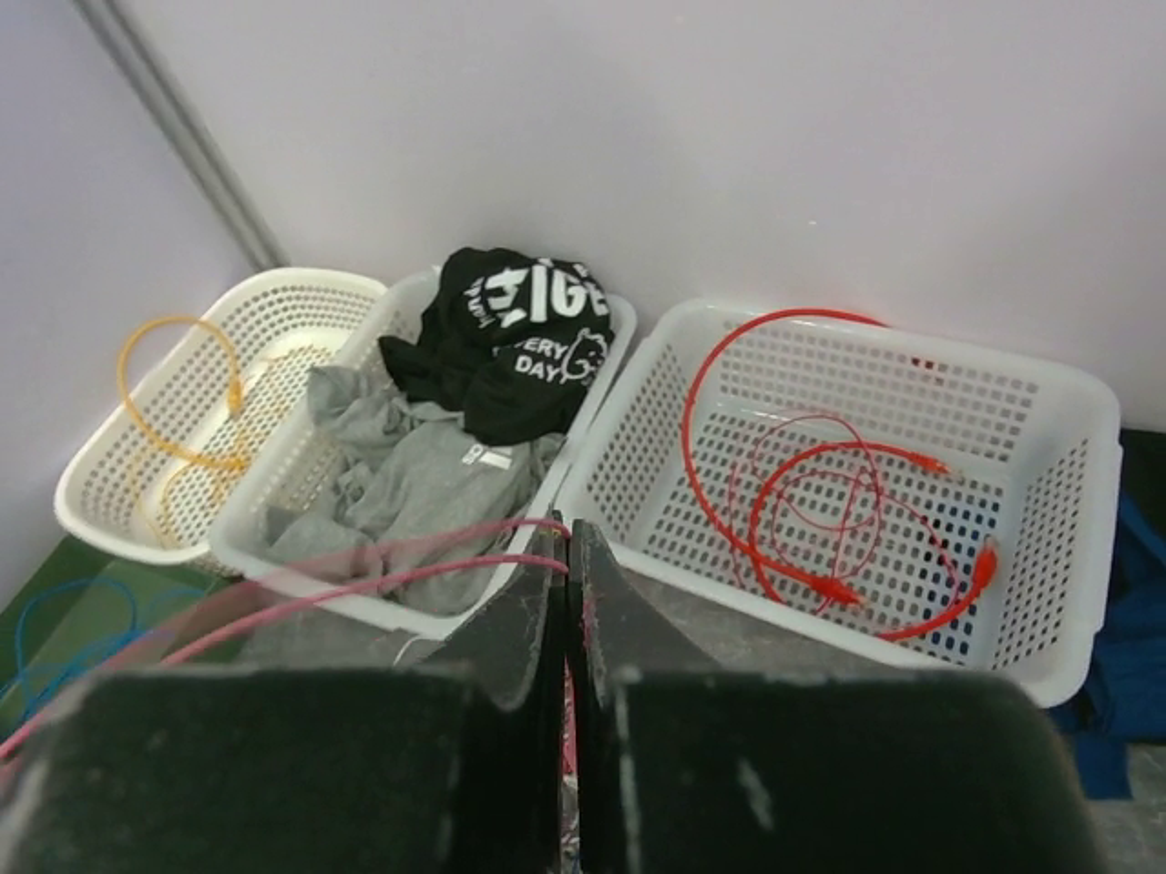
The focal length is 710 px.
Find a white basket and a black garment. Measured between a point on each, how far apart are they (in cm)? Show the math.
White basket: at (1026, 426), depth ≈ 54.9 cm
Black garment: at (507, 354), depth ≈ 58.6 cm
Offset across the image ≈ 41.2 cm
Depth offset = 58.6 − 54.9 = 3.7 cm
Total distance = √(offset across the image² + depth offset²) = √(41.2² + 3.7²) = 41.4 cm
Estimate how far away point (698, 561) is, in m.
0.59
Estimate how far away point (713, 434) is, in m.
0.67
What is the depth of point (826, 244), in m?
0.54
